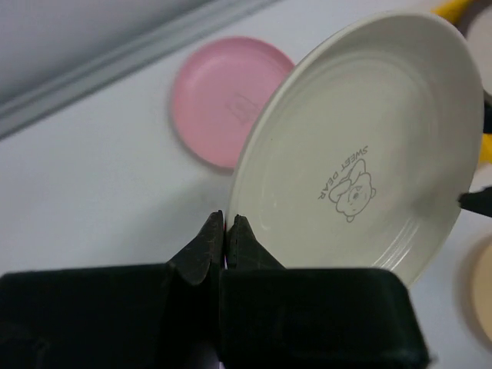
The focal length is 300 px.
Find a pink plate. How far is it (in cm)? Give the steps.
Pixel: (224, 84)
Edges: (189, 148), (254, 39)
Span in pixels = √((254 - 189)² + (148 - 39)²) = 127 px
Physical span ≈ 19.1 cm
Depth = focal length · physical span / span in pixels = 300 · 19.1 / 127 = 45.1 cm
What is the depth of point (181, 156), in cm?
44.0
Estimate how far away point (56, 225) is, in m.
0.42
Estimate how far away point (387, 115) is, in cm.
18.5
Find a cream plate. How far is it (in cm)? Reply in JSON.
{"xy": [359, 157], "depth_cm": 18.7}
